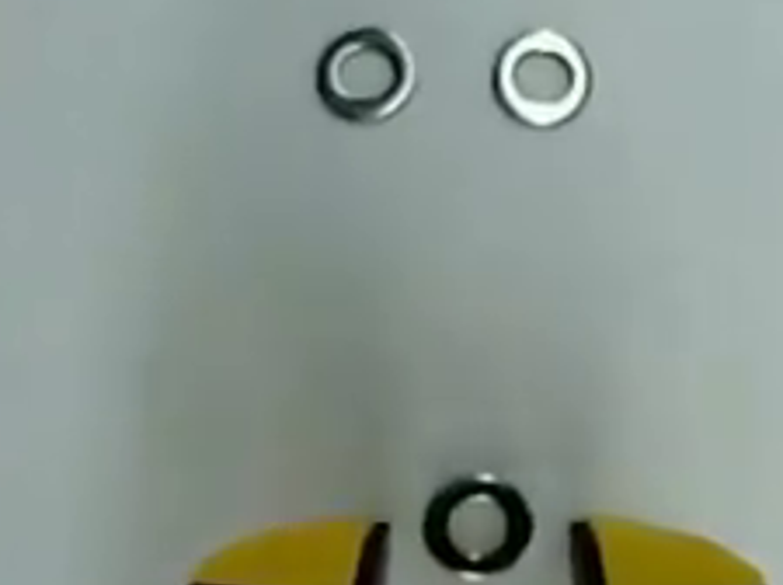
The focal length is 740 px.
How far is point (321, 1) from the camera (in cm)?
14.4
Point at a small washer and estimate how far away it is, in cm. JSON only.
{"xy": [544, 47], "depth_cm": 14.1}
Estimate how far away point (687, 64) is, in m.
0.141
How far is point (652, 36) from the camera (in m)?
0.142
